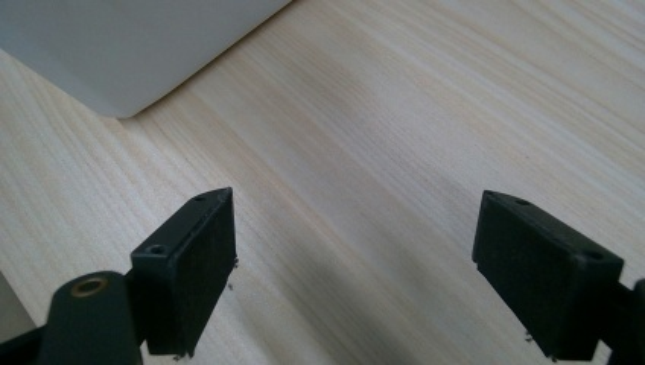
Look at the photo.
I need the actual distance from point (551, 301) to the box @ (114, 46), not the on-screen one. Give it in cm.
15.1 centimetres.

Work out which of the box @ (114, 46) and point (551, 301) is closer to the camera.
Point (551, 301).

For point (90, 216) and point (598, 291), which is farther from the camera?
Point (90, 216).

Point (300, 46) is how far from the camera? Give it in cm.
16.1 centimetres.

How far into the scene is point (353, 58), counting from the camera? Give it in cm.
15.8 centimetres.

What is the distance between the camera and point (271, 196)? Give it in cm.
13.9 centimetres.

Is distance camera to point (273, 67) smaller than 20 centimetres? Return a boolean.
True

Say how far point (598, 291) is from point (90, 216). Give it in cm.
17.0 centimetres.

